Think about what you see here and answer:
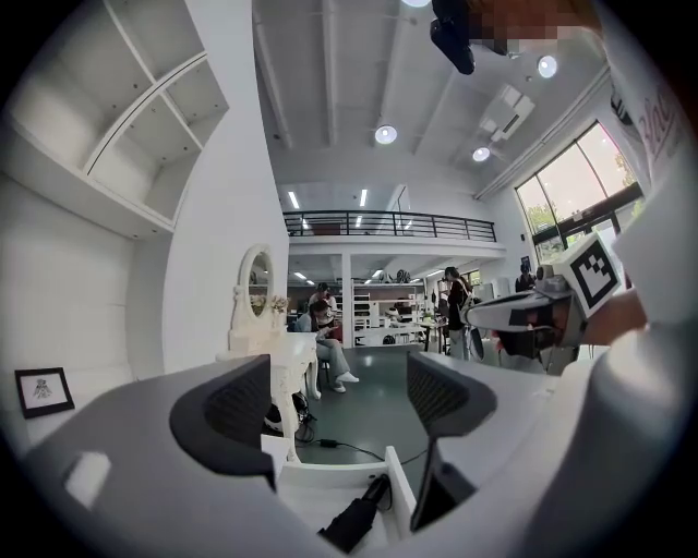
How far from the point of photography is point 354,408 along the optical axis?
56.66 inches

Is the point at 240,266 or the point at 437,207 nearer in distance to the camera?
the point at 240,266

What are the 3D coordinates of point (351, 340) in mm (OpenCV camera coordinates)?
(207, 1591, 3838)

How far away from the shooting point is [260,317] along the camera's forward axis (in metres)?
1.304

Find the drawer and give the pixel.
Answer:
(394, 494)

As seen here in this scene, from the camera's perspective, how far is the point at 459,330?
5.993 ft

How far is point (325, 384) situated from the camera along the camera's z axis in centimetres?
199.1

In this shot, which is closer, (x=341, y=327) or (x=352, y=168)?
(x=341, y=327)

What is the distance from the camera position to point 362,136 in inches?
166.51

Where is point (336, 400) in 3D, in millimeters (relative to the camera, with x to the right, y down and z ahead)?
(-76, 1418, 1589)

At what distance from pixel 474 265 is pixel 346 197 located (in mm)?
5532

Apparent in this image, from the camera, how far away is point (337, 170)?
4.629 metres

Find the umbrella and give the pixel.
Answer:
(354,524)

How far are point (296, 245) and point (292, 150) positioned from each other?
3.303 metres

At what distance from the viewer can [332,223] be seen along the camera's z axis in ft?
14.486

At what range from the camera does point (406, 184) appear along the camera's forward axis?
477.1cm

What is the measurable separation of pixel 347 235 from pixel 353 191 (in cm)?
225.8

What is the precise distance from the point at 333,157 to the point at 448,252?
460.8cm

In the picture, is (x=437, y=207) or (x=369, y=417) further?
(x=437, y=207)
